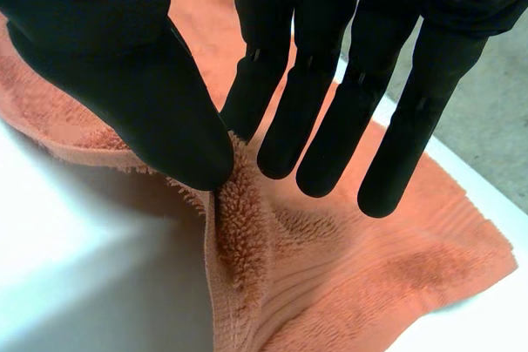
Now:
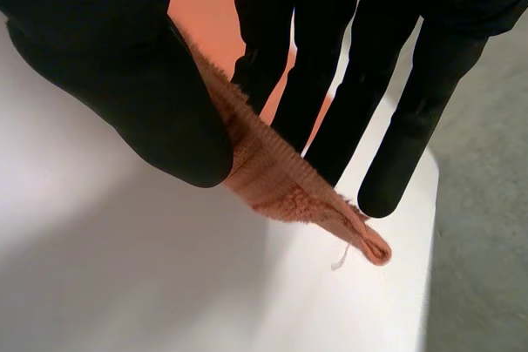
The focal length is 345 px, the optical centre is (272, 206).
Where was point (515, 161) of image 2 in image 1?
out of view
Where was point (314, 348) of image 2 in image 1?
out of view
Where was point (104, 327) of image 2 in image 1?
out of view
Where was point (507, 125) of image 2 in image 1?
out of view
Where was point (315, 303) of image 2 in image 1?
out of view
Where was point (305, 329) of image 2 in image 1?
out of view
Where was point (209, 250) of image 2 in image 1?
out of view
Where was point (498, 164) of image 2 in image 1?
out of view
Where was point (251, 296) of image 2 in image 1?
out of view
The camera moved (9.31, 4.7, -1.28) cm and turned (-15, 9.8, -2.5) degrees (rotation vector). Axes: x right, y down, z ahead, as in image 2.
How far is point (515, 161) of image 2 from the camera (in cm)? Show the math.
Same point in image 1: out of view, so can't triangulate
Depth ~ 60.4 cm
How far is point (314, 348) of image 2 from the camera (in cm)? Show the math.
Same point in image 1: out of view, so can't triangulate
Depth ~ 23.9 cm
